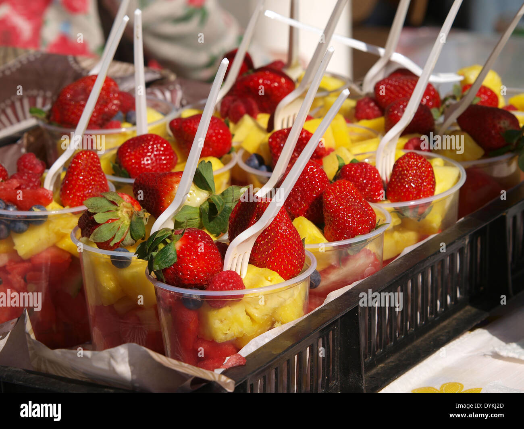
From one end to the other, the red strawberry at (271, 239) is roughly 52 mm.
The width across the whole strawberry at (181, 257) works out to 33 mm.
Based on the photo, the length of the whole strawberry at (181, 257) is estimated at 48 mm.
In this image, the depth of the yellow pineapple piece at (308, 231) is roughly 574 mm.
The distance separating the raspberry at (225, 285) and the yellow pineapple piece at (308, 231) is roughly 96 mm.
